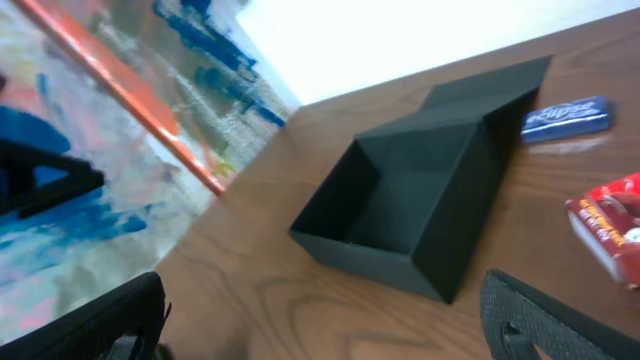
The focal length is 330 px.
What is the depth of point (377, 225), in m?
0.45
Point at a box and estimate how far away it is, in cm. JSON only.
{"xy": [387, 225], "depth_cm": 43.5}
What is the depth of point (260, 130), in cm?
107.8
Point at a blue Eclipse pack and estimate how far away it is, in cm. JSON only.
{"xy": [576, 118], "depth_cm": 34.4}
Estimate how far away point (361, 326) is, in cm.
35.0
